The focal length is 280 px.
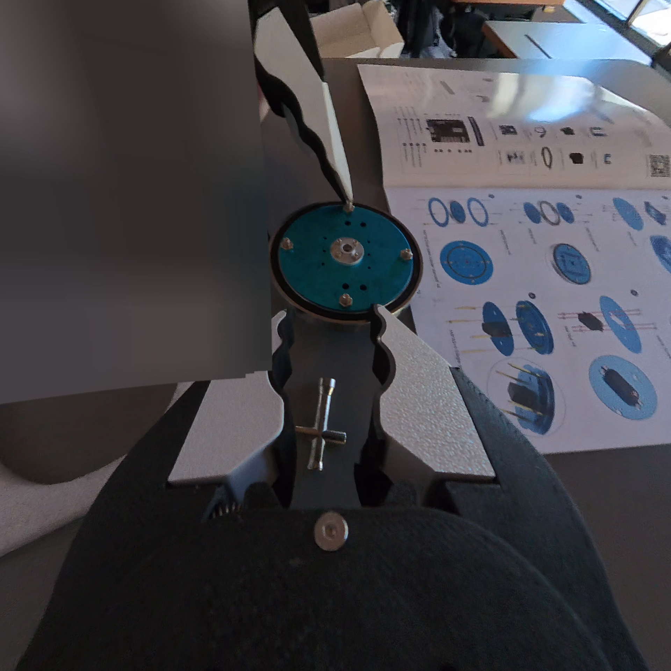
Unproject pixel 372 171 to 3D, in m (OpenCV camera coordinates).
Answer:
(0.032, -0.142, 0.244)

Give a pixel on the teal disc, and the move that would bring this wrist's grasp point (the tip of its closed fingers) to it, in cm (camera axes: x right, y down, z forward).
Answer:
(345, 259), offset (0.7, -3.2, 1.3)

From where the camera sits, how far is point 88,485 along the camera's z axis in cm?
12.2

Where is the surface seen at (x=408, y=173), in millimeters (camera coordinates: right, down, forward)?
(62, -137, 238)

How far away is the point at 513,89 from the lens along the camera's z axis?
12.02 inches

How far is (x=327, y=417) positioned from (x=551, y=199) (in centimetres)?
26.4

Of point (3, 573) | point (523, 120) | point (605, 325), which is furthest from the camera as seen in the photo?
point (523, 120)

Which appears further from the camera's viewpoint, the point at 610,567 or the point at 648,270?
the point at 648,270

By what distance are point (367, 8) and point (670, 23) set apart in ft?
11.284

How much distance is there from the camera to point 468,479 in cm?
6.2

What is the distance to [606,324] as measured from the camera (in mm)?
192

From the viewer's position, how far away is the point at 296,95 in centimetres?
15.9

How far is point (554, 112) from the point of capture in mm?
277

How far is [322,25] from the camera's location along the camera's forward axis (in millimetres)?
1053

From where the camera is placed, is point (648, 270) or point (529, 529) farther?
point (648, 270)

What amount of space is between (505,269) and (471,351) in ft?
0.250

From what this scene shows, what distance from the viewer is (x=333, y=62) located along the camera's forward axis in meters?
0.318

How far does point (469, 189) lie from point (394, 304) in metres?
0.156
